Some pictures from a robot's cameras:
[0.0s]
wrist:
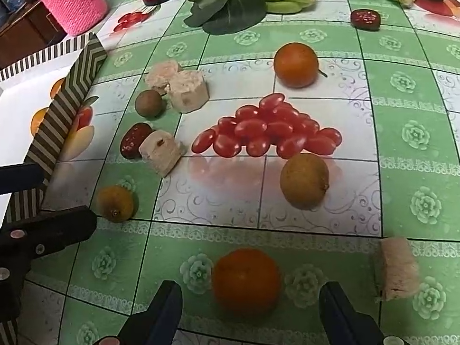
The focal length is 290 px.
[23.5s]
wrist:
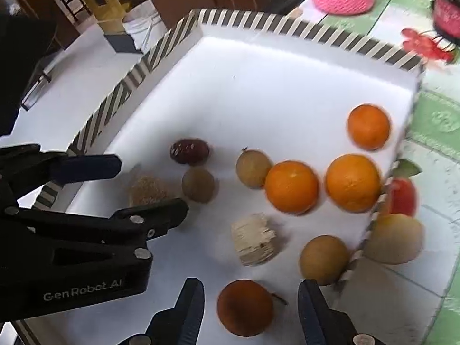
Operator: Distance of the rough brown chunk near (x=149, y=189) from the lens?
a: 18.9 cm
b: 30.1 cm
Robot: a: 18.9 cm
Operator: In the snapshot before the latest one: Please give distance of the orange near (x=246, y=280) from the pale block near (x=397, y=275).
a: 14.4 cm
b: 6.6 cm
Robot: b: 6.6 cm
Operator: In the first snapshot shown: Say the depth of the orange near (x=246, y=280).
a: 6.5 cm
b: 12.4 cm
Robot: b: 12.4 cm
